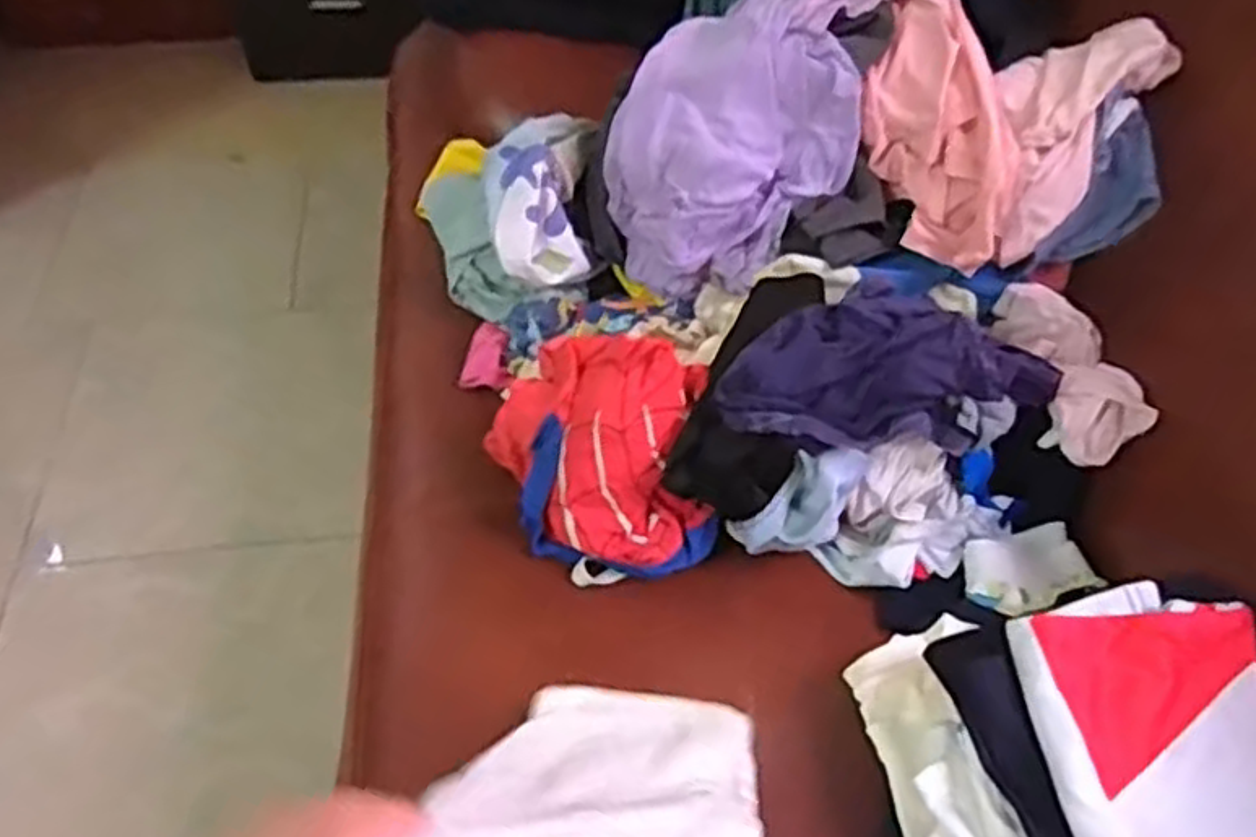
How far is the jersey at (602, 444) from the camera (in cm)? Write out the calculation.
Edge pixels: (602, 332), (602, 585)
Physical size ~ 18.9 cm
Apparent size = 585 - 332 = 253 px
Focal length ~ 990 px
Distance from the camera = focal length * physical size / apparent size = 990 * 18.9 / 253 = 74.0 cm
